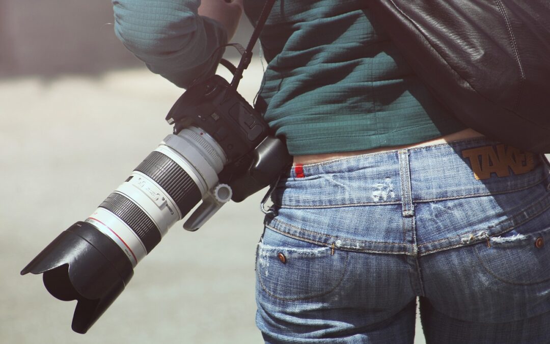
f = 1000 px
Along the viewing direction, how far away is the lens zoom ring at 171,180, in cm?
127.3 cm
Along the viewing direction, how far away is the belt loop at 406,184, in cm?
114.7 cm
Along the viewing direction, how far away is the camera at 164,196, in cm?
127.3 cm
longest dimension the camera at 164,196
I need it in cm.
35.1 cm
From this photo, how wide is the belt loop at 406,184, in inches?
0.4 in
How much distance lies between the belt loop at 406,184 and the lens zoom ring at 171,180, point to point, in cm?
30.9 cm
